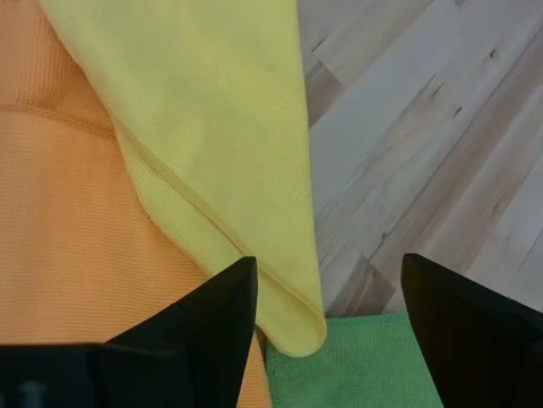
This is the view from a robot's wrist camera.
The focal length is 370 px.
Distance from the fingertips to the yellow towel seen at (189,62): 7.0 inches.
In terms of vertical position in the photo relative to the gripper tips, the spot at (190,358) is further down.
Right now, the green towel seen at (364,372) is 7.0 inches from the gripper tips.
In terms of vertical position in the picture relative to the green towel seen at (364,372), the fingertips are further up.
